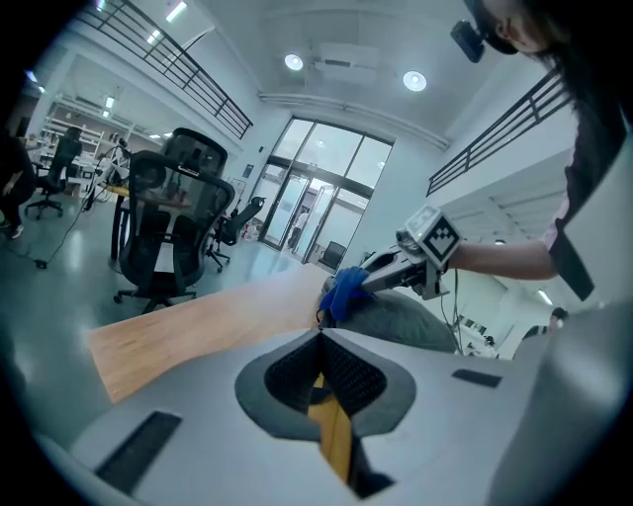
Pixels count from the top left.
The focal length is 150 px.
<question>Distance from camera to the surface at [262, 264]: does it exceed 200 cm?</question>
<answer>yes</answer>
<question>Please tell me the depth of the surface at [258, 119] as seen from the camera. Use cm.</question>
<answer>~419 cm</answer>
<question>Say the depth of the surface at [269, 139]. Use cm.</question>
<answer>~417 cm</answer>
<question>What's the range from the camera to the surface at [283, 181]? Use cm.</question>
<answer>~438 cm</answer>
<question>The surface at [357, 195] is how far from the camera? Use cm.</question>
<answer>~403 cm</answer>
